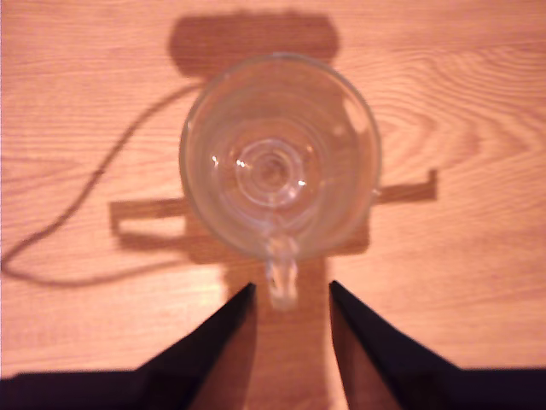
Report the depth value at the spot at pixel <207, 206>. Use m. Approx. 0.224 m
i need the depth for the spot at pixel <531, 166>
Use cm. Approx. 23.9 cm
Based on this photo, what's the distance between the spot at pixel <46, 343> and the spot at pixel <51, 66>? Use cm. Approx. 15.8 cm
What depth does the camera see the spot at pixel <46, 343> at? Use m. Approx. 0.222 m
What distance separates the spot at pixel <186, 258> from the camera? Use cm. Approx. 22.6 cm
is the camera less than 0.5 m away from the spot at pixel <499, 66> Yes
